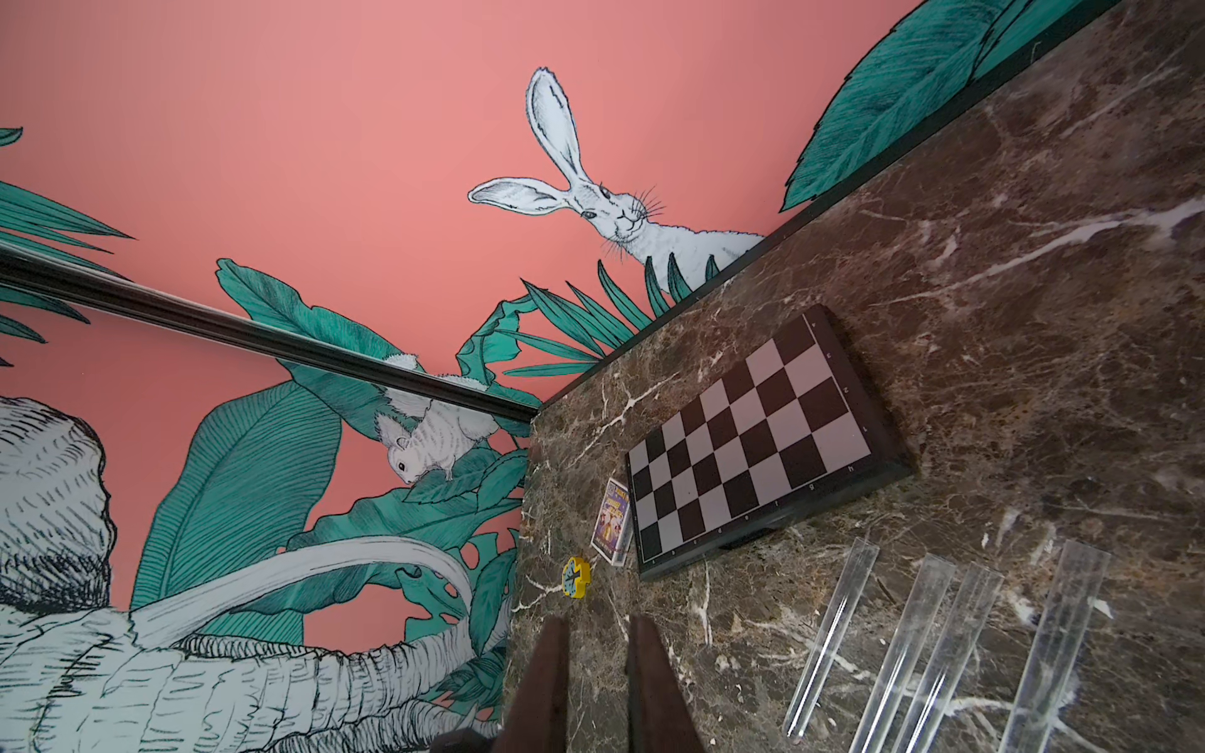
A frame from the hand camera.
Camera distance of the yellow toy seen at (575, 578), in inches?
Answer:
23.2 inches
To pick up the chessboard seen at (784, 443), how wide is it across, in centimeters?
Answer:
14.1 centimeters
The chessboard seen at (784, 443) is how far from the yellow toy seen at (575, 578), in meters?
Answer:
0.365 meters
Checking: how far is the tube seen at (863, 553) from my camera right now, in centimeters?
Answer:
30.3 centimeters
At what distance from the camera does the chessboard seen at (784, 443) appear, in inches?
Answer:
13.9 inches
